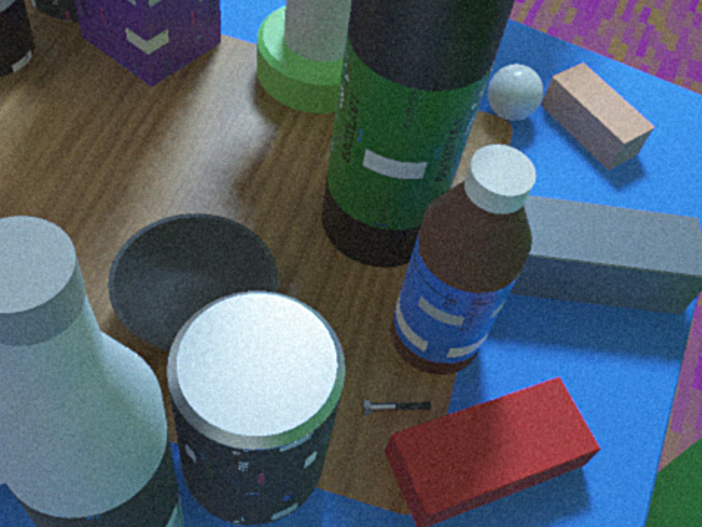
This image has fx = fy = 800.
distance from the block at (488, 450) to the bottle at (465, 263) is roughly 10.5 cm
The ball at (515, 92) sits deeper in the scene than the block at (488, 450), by 15.0 cm.
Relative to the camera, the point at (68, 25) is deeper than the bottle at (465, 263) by 21.6 cm.
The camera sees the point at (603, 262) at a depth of 47.0 cm.
